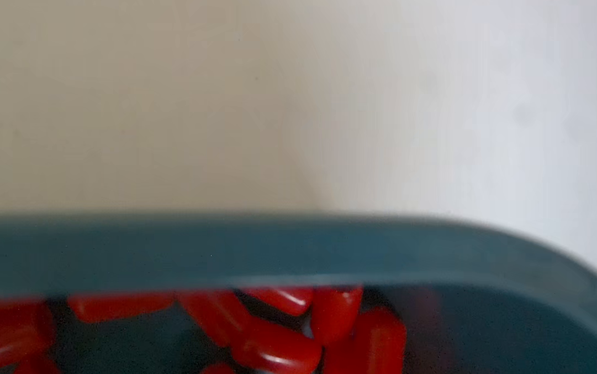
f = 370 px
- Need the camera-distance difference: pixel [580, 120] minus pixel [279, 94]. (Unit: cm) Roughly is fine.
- 4 cm farther.
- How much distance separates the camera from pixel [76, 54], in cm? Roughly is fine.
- Estimated at 8 cm.
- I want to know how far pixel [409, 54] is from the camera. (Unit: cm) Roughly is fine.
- 11 cm or so.
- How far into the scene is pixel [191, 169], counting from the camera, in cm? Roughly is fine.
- Roughly 9 cm from the viewpoint.
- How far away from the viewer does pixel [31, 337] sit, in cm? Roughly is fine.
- That's 7 cm.
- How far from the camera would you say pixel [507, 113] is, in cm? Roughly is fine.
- It's roughly 13 cm from the lens.
